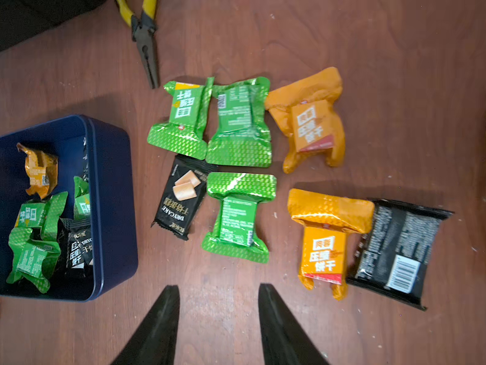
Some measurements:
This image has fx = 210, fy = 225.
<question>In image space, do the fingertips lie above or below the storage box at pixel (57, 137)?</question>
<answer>Below.</answer>
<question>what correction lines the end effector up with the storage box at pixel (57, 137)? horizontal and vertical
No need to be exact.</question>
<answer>Left 9 inches, then up 0 inches.</answer>
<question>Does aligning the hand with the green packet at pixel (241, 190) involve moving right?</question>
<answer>Yes.</answer>
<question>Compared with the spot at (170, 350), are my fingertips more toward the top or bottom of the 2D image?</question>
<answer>Top.</answer>
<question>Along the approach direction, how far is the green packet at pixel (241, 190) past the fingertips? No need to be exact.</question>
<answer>5 inches.</answer>
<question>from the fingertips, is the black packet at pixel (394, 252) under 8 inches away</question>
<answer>Yes.</answer>
